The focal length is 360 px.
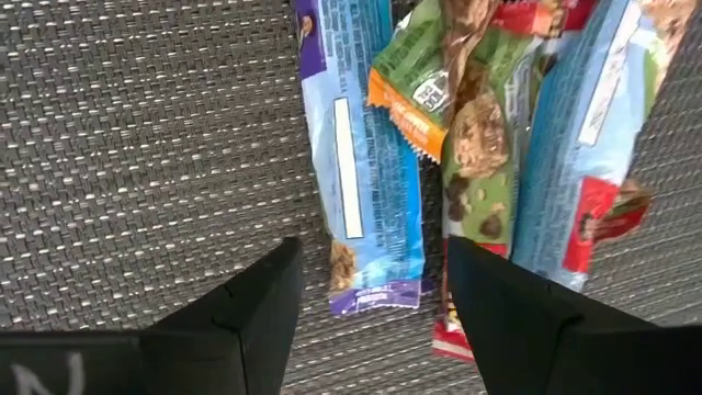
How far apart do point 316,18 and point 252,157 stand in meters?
0.052

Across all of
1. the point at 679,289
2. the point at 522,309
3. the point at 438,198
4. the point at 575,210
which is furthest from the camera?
the point at 679,289

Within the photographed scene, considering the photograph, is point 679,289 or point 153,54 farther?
point 679,289

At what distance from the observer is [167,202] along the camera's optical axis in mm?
124

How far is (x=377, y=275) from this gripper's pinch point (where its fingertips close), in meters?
0.015

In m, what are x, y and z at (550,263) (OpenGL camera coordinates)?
(0.066, -0.022, -0.116)

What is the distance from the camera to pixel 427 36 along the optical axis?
104 millimetres

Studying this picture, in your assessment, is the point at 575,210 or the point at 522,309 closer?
the point at 522,309

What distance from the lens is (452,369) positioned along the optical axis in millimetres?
151

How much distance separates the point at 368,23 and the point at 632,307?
17.6cm

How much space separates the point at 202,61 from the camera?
0.123 meters

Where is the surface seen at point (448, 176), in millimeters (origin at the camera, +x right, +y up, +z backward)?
(35, 7, -127)

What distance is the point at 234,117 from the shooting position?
0.414 feet

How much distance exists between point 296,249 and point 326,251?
4.1cm

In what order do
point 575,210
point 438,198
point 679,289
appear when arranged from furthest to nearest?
point 679,289 > point 438,198 > point 575,210

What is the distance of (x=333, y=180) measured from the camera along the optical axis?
117mm

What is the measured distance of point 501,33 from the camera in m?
0.120

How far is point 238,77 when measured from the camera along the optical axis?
126 mm

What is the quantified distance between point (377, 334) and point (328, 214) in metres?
0.058

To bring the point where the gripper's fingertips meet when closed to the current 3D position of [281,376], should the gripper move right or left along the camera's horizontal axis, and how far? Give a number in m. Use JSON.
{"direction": "left", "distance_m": 0.026}

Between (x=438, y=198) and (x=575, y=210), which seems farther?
(x=438, y=198)

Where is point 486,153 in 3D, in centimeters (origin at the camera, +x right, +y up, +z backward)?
(4.7, 1.4, -12.1)

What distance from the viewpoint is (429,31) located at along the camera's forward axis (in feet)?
0.341

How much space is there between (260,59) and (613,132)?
0.120m

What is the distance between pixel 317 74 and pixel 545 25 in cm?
7.9

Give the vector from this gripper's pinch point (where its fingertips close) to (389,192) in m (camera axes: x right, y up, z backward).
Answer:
(0.003, 0.019, -0.006)

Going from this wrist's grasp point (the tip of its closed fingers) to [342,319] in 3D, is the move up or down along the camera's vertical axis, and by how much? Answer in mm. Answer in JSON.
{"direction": "down", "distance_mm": 30}
